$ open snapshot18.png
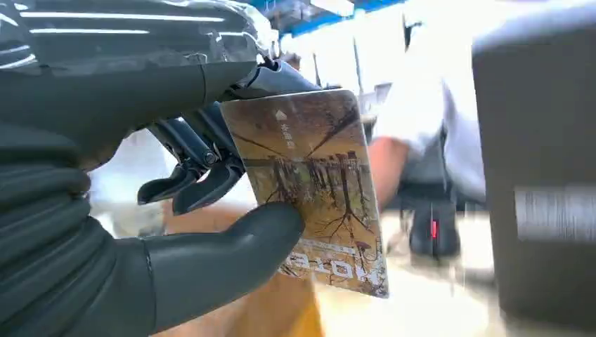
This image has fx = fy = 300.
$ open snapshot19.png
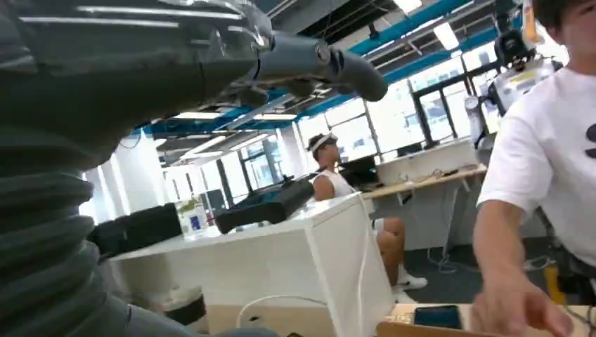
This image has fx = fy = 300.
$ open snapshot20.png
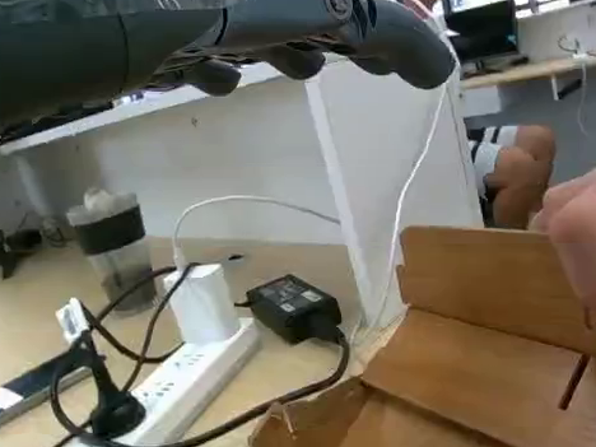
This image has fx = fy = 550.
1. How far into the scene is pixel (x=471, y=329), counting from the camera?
The camera is separated from pixel (x=471, y=329) by 285 mm.
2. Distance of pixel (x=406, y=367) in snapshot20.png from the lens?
The picture puts pixel (x=406, y=367) in snapshot20.png at a depth of 284 mm.
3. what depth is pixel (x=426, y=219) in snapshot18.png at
Looking through the camera, pixel (x=426, y=219) in snapshot18.png is about 365 mm away.
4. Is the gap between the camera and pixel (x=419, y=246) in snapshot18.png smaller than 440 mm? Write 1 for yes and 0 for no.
1
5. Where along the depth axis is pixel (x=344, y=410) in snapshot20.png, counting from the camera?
Pixel (x=344, y=410) in snapshot20.png appears at a camera distance of 281 mm.
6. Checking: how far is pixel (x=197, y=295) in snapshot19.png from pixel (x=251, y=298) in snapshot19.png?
The direct distance between pixel (x=197, y=295) in snapshot19.png and pixel (x=251, y=298) in snapshot19.png works out to 224 mm.
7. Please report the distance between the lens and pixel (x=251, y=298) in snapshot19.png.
The distance from the camera to pixel (x=251, y=298) in snapshot19.png is 828 mm.
